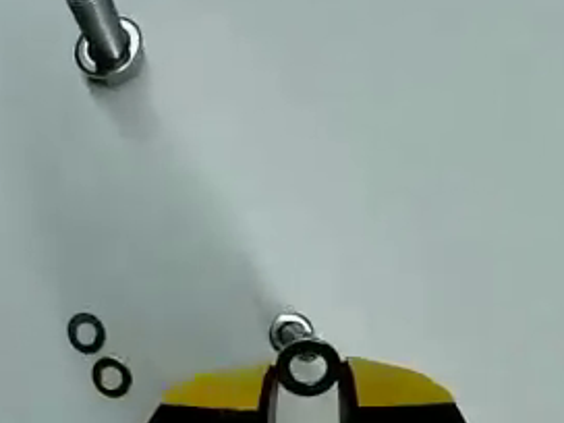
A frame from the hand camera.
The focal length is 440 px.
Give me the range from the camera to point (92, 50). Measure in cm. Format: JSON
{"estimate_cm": 19.0}
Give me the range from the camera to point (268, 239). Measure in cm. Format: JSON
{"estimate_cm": 20.4}
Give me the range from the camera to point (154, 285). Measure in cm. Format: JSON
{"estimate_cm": 19.5}
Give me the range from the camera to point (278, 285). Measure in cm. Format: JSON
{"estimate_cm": 19.9}
